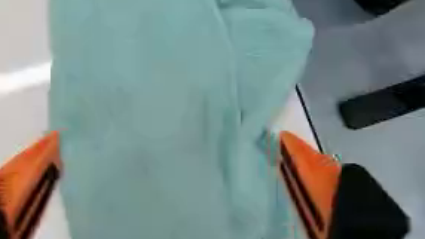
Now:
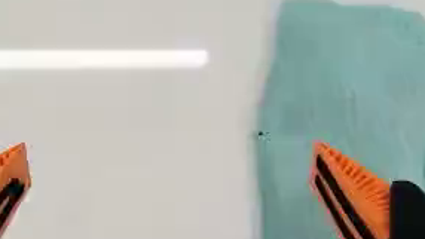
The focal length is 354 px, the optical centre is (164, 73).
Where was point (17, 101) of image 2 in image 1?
out of view
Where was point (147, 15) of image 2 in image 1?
out of view
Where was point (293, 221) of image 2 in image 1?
[94, 235]
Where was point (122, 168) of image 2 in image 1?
out of view
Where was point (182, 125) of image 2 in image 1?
out of view
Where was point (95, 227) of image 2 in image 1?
out of view
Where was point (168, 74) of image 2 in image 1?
out of view
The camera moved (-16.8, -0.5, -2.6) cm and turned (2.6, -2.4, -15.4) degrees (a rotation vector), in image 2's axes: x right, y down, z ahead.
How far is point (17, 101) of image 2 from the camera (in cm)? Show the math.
In image 1: out of view, so can't triangulate
Depth ≈ 31.2 cm
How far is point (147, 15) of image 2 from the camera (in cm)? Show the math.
In image 1: out of view, so can't triangulate
Depth ≈ 32.4 cm
